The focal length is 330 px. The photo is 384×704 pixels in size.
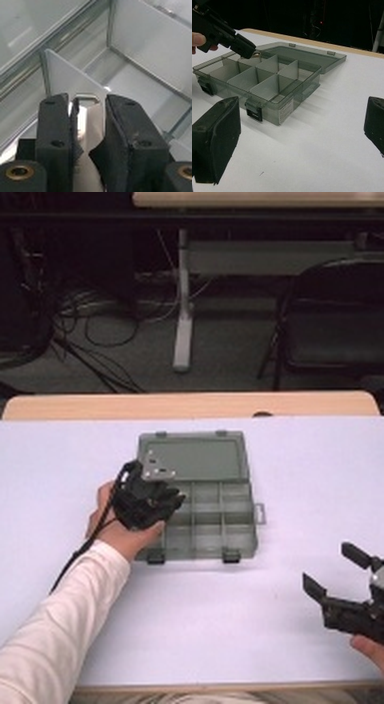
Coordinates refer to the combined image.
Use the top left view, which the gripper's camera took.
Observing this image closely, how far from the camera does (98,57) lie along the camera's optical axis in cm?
19.2

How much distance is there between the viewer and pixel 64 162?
0.249ft

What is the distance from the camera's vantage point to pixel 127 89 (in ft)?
0.597

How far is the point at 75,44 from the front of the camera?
194 mm

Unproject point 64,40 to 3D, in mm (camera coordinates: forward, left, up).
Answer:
(159, 15, 26)

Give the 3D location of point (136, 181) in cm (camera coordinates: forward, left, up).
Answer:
(7.9, -1.0, -2.1)

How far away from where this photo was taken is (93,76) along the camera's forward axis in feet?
0.607

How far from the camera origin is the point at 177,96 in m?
0.180

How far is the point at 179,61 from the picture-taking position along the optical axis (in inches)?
6.54

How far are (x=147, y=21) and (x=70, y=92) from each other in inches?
1.95

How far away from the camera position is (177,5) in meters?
0.205

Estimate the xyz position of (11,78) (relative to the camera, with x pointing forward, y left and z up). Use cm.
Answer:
(14.0, 3.6, 0.7)

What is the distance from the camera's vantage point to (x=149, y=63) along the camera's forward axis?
7.13 inches
